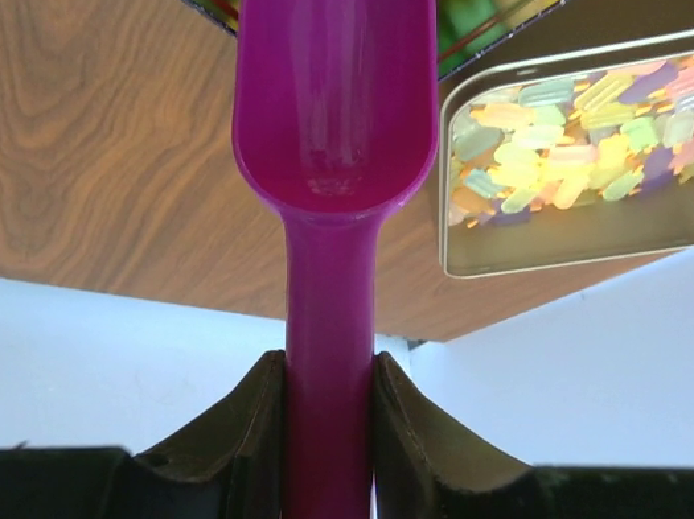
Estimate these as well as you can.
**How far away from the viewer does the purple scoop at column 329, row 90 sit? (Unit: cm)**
12 cm.

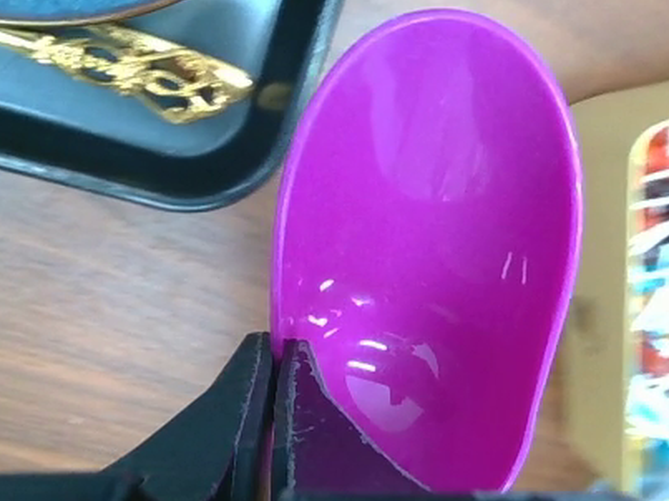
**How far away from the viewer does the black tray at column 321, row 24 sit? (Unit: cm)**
21 cm.

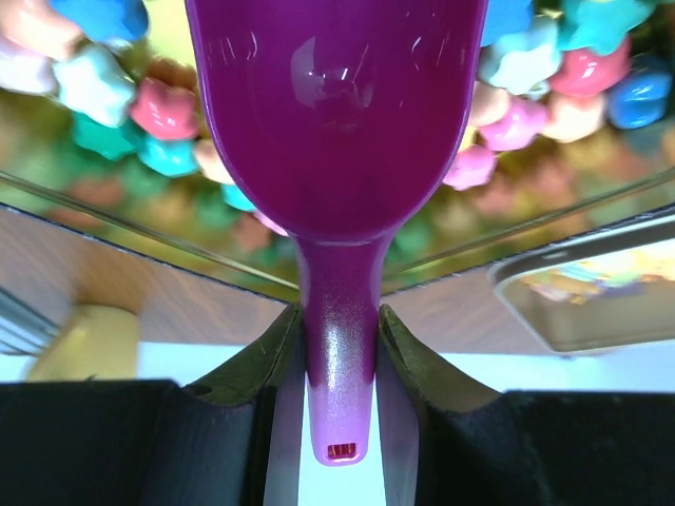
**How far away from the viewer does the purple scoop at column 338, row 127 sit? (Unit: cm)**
10 cm.

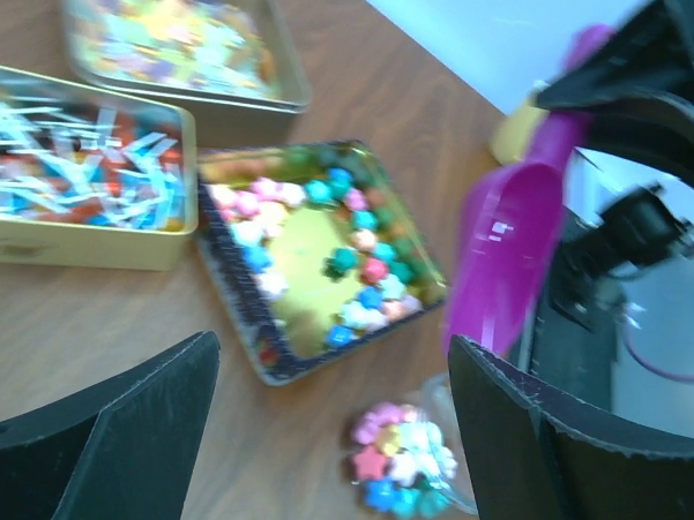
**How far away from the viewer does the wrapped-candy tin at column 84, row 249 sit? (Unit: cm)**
28 cm.

